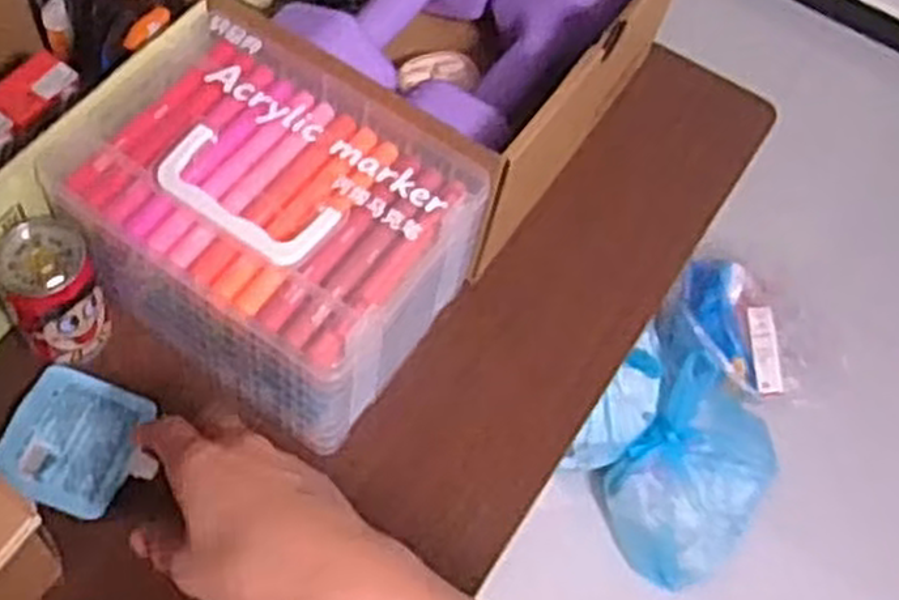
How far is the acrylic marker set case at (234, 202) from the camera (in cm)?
61.3
